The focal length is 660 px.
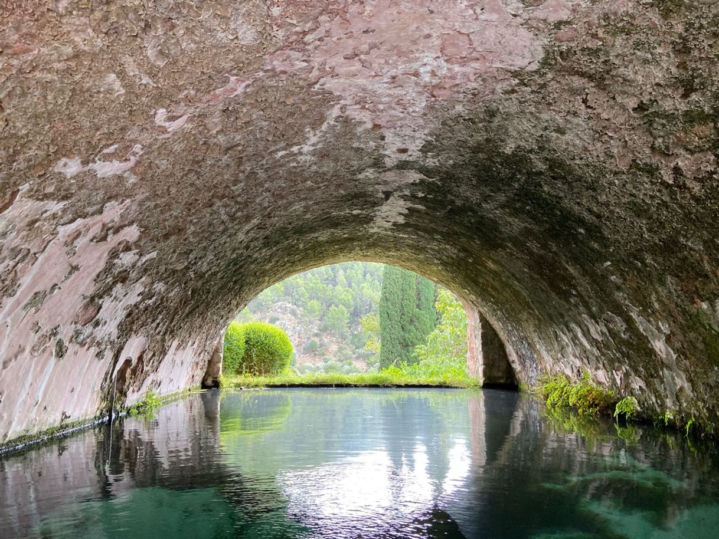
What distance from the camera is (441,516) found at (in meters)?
3.36

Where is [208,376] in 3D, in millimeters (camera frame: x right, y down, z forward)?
(-3391, 2400, 14766)

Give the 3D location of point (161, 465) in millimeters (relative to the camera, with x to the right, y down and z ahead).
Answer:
(-1437, 1425, 4785)

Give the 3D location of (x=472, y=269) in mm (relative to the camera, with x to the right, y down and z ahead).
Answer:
(1573, -4, 9172)

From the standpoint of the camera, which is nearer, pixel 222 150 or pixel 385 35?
pixel 385 35

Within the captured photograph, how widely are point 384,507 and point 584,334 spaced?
15.0 feet

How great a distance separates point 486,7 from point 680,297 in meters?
2.95

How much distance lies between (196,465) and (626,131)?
361 centimetres

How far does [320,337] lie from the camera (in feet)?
183

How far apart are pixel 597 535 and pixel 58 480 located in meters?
3.26

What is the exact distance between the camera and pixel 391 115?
13.4 feet

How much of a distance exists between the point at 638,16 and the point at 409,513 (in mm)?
2602

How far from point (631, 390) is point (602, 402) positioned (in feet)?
3.32

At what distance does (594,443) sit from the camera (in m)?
5.79

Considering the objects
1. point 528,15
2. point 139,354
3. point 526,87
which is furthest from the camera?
point 139,354

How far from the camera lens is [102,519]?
3.32 meters

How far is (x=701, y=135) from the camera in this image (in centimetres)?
344

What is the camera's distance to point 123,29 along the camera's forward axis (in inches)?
106

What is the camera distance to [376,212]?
690cm

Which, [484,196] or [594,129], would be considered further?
[484,196]

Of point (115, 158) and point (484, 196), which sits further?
point (484, 196)

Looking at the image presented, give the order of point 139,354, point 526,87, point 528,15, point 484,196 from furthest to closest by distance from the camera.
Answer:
point 139,354 → point 484,196 → point 526,87 → point 528,15

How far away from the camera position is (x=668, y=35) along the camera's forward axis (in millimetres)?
2918
